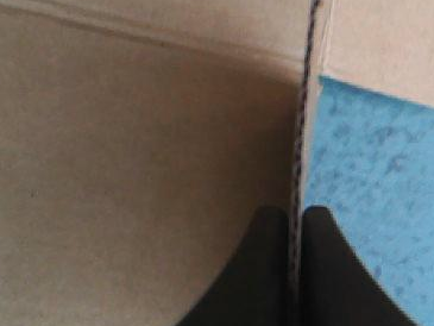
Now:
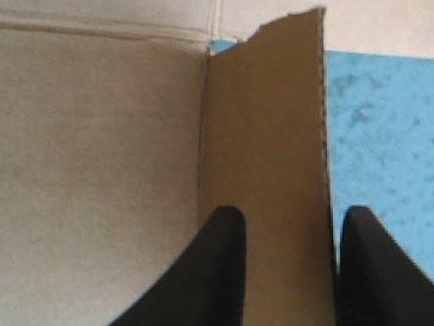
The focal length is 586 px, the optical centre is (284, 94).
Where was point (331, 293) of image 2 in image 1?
moved
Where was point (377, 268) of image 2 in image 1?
on the gripper
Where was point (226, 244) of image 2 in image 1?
on the gripper
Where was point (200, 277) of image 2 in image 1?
on the gripper
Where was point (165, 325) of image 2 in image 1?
on the gripper
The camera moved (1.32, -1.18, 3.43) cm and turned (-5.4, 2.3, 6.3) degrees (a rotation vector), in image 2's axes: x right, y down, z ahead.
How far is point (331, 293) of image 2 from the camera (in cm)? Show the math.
Match in image 1: it moved, so can't triangulate
Estimated depth ≈ 11.1 cm
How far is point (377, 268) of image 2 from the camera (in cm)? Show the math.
Match in image 1: it moves with the camera, so can't triangulate
Estimated depth ≈ 9.2 cm
